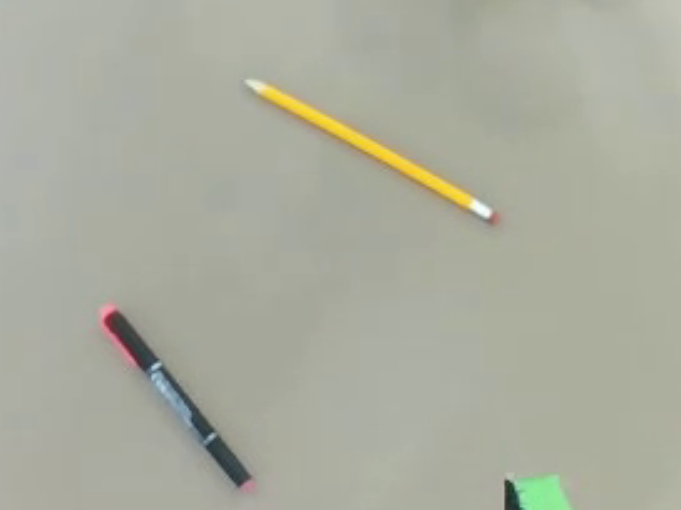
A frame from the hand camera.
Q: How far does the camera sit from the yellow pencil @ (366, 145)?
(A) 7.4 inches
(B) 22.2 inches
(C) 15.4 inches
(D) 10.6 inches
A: (B)
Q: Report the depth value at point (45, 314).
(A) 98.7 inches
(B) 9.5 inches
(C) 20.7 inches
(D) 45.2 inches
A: (C)
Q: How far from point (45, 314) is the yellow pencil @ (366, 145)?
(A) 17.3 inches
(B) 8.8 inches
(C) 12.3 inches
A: (B)
